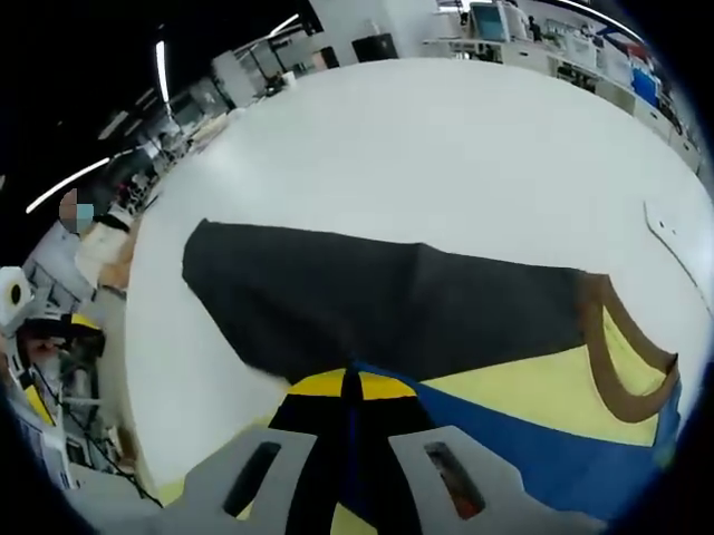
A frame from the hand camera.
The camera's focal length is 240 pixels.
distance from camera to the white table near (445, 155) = 21.5 cm
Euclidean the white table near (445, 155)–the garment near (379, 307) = 17.8 cm
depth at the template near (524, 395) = 8.8 cm
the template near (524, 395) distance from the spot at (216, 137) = 115.4 cm
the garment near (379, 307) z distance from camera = 14.8 cm
